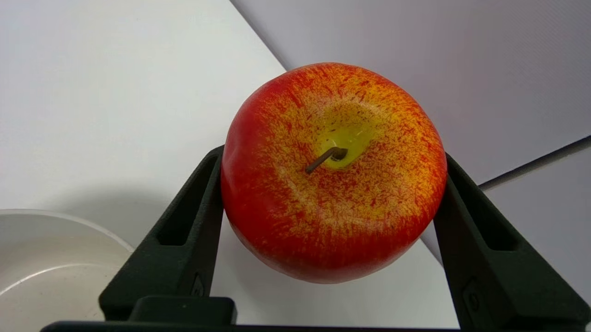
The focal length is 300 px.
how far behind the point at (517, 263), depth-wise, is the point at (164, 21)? 17.6 centimeters
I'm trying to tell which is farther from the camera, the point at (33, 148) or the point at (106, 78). the point at (106, 78)
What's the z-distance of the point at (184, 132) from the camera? 21.1 centimeters
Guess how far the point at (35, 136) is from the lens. 18.4 centimeters
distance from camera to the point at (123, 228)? 17.8 centimeters
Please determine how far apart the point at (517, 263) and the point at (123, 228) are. 19.1 centimeters
